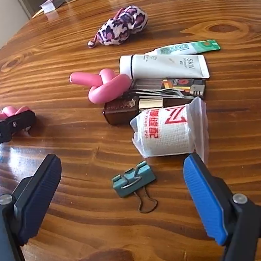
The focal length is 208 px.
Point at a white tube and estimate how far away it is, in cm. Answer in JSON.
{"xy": [163, 67], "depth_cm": 22.2}
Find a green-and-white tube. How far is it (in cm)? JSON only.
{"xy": [188, 47], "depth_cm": 24.6}
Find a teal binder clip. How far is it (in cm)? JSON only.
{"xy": [134, 181], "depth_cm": 15.1}
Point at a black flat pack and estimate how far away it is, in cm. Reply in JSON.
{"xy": [168, 86], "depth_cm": 20.9}
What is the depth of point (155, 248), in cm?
11.9
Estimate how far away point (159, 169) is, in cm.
16.3
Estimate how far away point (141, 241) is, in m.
0.126
